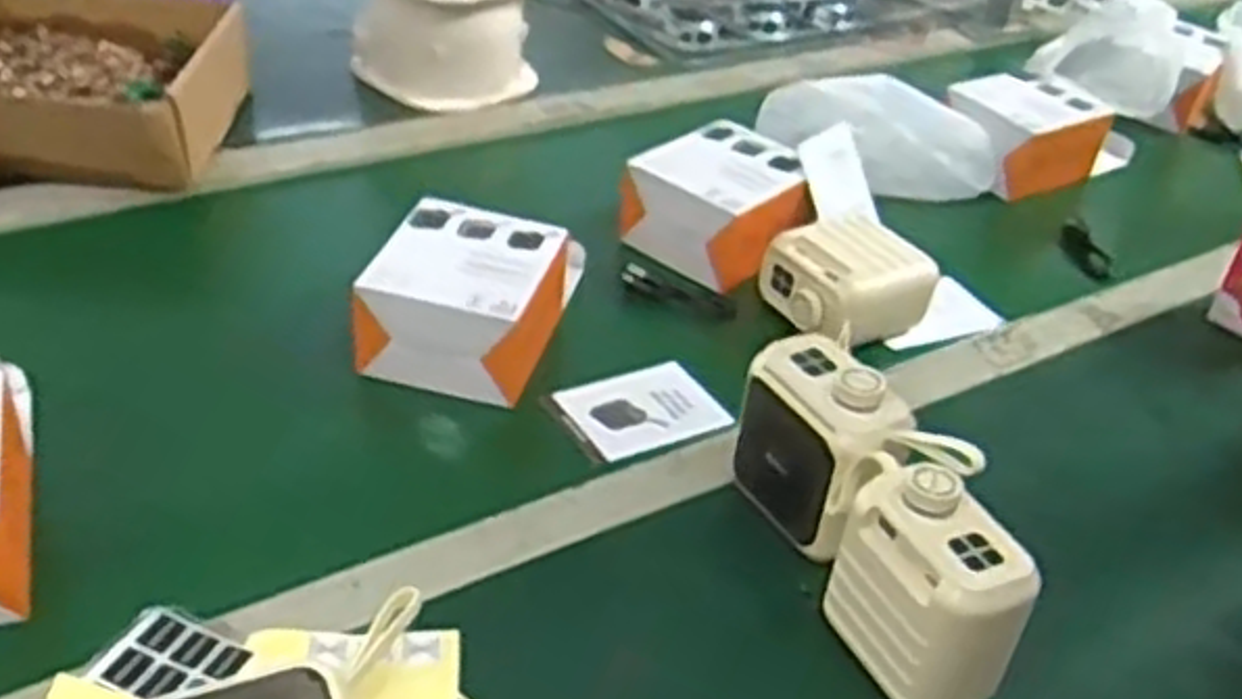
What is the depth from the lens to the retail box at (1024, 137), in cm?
102.8
